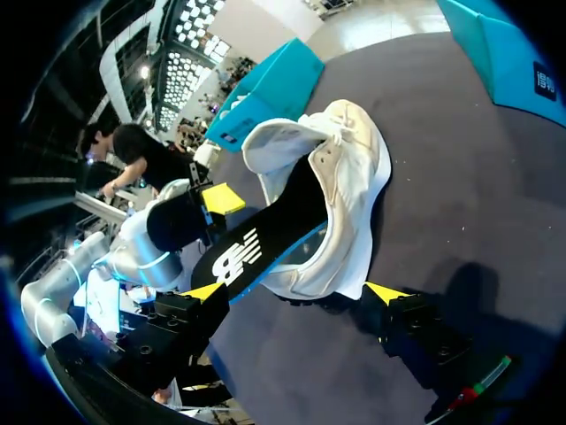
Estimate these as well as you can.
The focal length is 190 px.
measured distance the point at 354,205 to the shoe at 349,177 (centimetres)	2.7
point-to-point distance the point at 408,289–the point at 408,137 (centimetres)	19.2
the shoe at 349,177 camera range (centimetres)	16.7
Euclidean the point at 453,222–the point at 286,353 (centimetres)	27.7
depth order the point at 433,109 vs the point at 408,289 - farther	point at 433,109
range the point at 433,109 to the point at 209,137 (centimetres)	65.6
